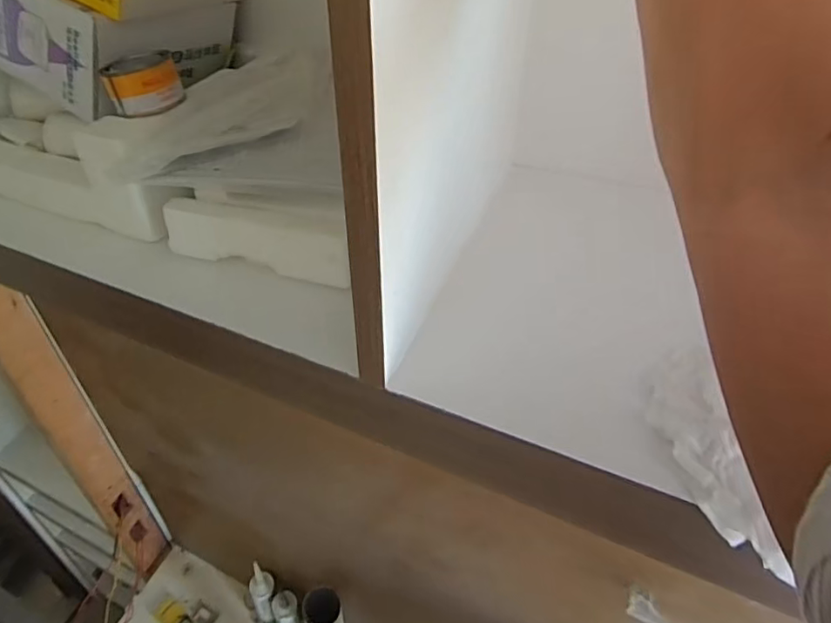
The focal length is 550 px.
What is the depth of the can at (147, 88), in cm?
55.3
